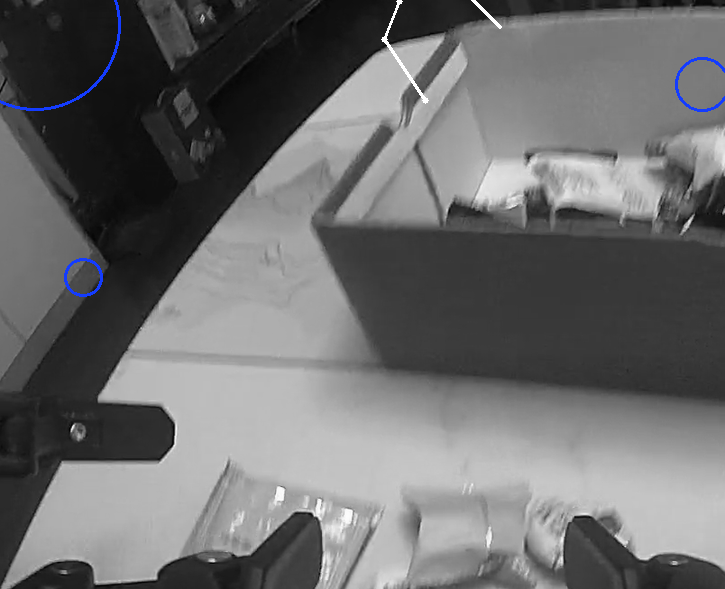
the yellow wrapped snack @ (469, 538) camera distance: 250 mm.
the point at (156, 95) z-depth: 2405 mm.
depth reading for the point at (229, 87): 3100 mm.
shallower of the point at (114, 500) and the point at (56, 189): The point at (114, 500).
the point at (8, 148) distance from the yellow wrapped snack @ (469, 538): 2076 mm.
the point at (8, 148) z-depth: 1875 mm.
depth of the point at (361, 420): 352 mm.
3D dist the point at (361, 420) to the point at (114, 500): 163 mm.
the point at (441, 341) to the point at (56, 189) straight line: 2294 mm.
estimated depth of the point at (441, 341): 329 mm.
